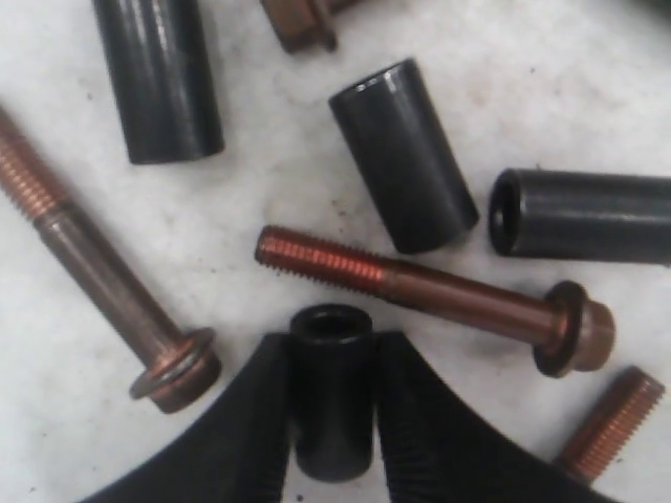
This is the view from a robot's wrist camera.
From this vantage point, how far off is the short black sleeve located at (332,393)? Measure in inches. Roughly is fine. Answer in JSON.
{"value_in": 4}
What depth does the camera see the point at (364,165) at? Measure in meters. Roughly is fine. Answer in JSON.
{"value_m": 0.10}
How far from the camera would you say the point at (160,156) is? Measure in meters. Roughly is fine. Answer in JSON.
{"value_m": 0.09}
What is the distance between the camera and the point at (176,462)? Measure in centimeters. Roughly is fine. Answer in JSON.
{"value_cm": 7}
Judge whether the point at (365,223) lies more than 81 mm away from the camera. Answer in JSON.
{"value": true}
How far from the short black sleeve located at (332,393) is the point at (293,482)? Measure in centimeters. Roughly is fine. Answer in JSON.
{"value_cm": 4}
